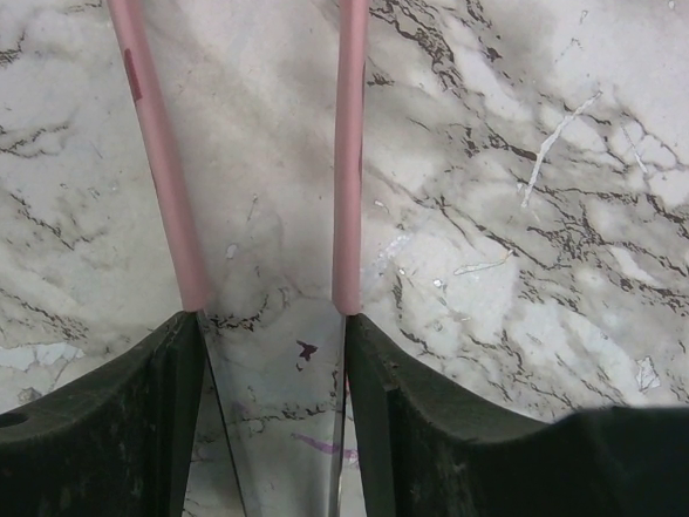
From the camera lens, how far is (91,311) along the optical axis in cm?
14.4

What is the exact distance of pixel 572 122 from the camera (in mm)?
167

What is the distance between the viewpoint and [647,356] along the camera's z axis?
0.18m

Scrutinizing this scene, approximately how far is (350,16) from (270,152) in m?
0.05

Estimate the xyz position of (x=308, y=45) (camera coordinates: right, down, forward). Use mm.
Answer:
(-11, -63, 149)

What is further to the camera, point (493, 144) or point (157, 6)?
point (493, 144)

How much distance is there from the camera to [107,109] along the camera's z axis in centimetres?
14.0

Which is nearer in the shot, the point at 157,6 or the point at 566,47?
the point at 157,6

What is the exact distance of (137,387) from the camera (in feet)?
0.29

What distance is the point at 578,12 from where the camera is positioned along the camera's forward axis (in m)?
0.16

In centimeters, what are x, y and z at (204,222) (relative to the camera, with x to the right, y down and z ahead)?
(-4.2, -1.1, 14.8)

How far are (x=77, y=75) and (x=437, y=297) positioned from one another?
0.13m

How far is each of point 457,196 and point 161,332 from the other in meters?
0.10

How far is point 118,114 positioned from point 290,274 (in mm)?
69

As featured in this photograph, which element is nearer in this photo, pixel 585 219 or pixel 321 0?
pixel 321 0

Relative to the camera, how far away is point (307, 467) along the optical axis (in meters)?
0.16

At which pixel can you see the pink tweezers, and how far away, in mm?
(154,140), 140 mm

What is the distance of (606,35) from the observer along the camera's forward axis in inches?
6.56
